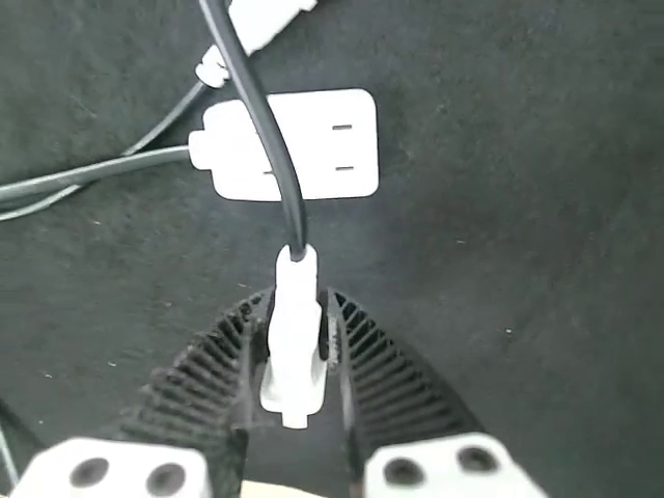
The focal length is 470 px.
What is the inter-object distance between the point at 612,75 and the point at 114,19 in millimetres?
154

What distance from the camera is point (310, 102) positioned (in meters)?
0.133

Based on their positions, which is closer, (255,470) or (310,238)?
(310,238)

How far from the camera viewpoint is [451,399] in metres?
0.091

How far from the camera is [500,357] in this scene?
182 mm

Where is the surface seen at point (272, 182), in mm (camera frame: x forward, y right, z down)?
(142, -16, -18)

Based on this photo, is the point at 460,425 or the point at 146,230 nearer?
the point at 460,425

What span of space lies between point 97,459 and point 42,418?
5.81 inches

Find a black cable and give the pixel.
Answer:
(259, 115)

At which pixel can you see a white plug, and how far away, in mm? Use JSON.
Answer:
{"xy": [293, 332], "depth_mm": 119}

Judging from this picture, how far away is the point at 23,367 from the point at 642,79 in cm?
24.3

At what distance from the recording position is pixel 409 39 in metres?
0.144

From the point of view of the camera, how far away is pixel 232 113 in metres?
0.136

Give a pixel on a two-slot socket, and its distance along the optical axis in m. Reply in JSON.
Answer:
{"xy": [311, 144], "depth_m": 0.136}

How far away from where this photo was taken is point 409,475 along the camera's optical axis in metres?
0.077

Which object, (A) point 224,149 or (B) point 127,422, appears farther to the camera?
(A) point 224,149

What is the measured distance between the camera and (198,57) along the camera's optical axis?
146 millimetres

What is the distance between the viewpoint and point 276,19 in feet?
0.436

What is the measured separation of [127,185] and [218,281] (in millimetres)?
46

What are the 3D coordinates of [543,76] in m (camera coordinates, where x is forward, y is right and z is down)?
(0.148, 0.068, -0.052)
